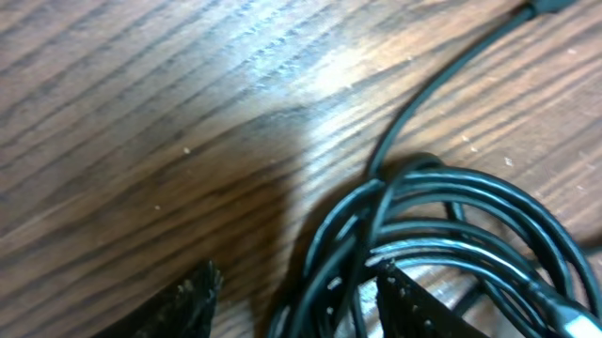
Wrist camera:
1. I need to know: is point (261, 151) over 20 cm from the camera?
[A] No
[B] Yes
[A]
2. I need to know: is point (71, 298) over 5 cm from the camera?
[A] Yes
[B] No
[A]
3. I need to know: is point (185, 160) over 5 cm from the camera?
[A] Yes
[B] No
[A]
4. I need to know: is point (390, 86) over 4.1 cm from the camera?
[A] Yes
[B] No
[A]
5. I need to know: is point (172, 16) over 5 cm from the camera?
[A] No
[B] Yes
[B]
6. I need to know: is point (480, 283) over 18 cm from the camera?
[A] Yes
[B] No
[B]
